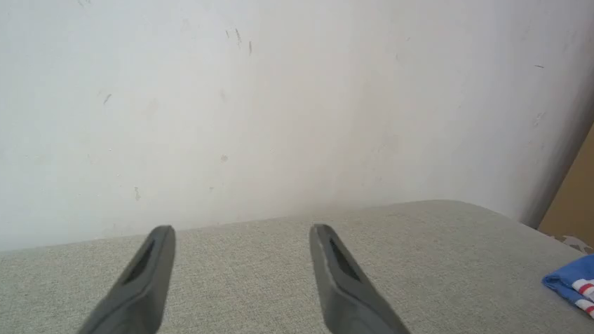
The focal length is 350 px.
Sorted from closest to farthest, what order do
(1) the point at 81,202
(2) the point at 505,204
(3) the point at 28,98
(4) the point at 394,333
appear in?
(4) the point at 394,333
(3) the point at 28,98
(1) the point at 81,202
(2) the point at 505,204

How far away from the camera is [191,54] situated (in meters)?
0.423

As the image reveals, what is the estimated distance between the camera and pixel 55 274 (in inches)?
10.43

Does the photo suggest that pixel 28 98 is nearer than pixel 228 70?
Yes

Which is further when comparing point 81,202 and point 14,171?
point 81,202

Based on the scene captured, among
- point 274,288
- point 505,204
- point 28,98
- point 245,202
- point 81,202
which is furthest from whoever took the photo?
point 505,204

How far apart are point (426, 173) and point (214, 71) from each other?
481 millimetres

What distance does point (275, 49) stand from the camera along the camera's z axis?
0.475m

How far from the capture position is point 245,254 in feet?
1.081

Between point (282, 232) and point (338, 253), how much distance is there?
0.291 m

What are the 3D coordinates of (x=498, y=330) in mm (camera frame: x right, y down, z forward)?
(154, 126, 276)

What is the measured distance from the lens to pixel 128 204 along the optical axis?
1.487ft

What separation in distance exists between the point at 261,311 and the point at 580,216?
951mm

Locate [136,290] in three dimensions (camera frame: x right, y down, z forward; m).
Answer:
(-0.036, 0.028, 0.074)

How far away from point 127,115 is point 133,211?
0.447ft

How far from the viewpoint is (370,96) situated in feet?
1.928

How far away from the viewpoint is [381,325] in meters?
0.069

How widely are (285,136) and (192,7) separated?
0.220 meters

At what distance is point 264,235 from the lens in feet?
1.206

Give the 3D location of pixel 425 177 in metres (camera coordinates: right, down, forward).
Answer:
(0.255, 0.022, 0.733)

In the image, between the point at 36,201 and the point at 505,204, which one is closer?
the point at 36,201

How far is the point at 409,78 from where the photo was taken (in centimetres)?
61.2

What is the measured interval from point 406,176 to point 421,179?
0.150ft
